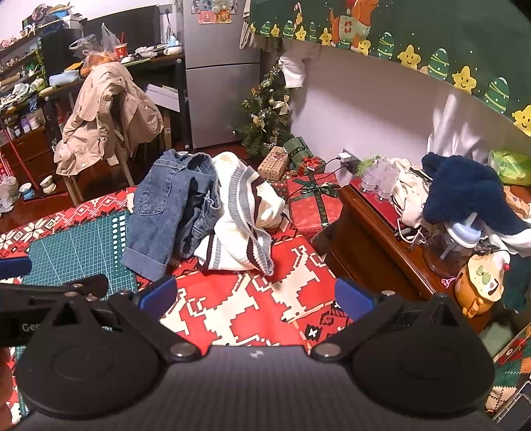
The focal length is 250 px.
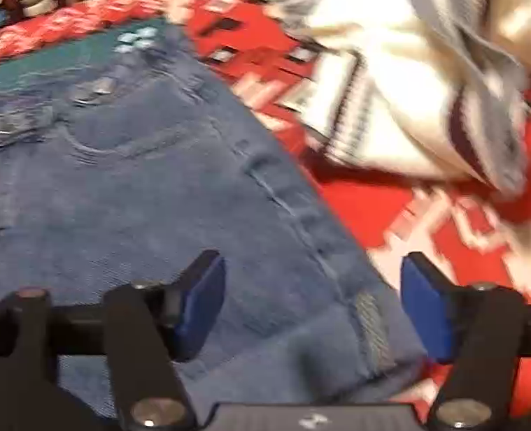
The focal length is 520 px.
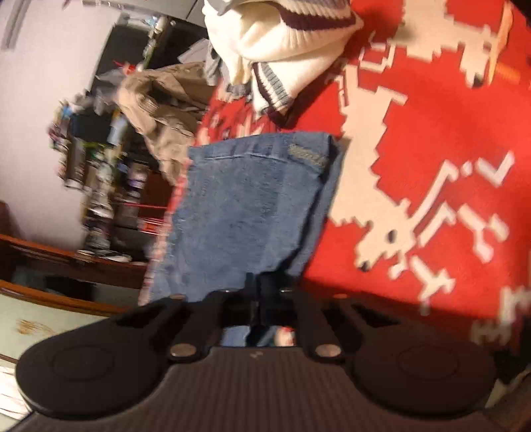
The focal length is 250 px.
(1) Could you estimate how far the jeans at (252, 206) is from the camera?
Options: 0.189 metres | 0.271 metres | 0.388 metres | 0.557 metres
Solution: 0.189 metres
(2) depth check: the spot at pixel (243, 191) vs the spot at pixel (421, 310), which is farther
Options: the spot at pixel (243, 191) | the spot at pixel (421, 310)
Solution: the spot at pixel (243, 191)
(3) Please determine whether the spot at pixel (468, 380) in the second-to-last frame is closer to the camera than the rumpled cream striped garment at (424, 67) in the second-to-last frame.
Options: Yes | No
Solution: Yes
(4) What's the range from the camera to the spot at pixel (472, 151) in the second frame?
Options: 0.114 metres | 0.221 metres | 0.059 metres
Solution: 0.221 metres
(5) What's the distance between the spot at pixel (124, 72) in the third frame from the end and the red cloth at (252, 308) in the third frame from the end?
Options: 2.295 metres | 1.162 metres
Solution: 1.162 metres
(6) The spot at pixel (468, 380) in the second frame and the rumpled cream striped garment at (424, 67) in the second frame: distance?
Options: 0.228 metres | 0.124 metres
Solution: 0.228 metres
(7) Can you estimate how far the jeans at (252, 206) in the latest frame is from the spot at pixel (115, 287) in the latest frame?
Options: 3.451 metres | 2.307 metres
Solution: 3.451 metres
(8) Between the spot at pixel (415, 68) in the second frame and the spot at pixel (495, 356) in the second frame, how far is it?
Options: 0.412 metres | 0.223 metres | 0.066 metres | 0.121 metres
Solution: 0.223 metres
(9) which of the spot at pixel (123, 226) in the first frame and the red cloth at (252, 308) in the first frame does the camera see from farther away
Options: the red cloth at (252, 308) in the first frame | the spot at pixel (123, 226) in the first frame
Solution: the spot at pixel (123, 226) in the first frame
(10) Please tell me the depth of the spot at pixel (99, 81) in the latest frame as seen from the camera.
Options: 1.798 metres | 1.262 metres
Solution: 1.262 metres
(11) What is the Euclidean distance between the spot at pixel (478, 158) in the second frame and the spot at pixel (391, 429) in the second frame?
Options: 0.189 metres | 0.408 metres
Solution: 0.189 metres
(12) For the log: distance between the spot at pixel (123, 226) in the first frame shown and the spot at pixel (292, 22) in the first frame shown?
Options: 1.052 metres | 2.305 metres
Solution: 1.052 metres
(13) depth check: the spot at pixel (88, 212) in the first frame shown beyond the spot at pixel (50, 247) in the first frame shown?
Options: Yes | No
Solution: Yes
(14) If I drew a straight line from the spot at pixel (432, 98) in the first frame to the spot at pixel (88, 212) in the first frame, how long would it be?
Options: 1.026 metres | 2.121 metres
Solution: 1.026 metres
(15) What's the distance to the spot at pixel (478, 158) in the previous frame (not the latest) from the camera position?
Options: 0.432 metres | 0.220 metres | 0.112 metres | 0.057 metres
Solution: 0.220 metres
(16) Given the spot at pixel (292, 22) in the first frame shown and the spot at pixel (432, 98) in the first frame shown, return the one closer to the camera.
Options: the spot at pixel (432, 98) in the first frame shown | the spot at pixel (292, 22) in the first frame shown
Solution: the spot at pixel (432, 98) in the first frame shown
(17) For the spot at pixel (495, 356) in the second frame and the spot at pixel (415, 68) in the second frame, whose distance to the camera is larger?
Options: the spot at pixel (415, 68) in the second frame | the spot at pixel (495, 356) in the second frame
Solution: the spot at pixel (415, 68) in the second frame
